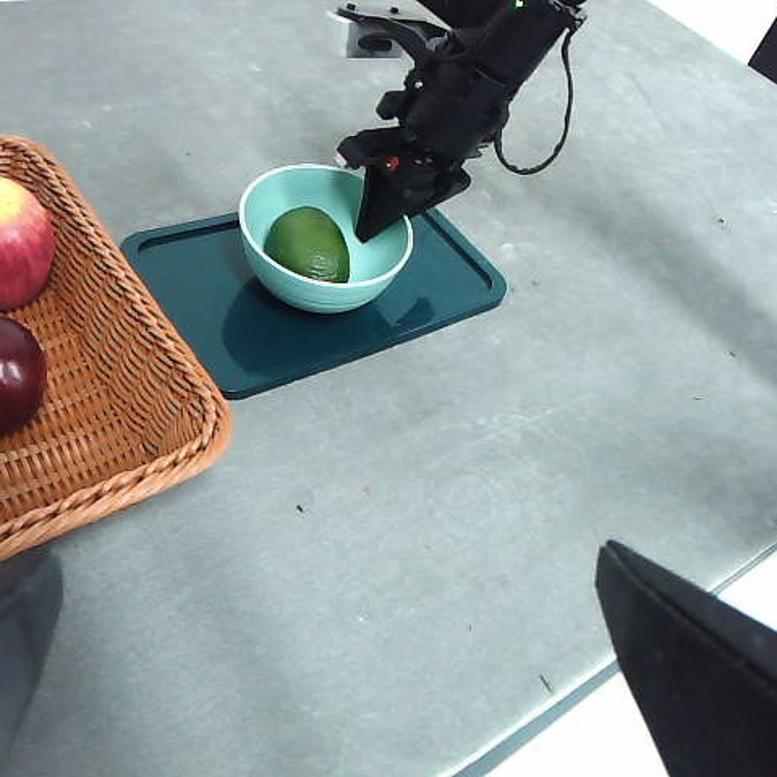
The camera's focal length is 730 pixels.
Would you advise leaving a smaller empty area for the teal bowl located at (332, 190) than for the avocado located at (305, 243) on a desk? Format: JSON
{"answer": "no"}
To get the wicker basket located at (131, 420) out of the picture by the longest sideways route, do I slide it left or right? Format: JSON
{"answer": "right"}
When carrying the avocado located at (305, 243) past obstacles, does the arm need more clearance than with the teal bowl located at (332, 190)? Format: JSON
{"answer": "no"}
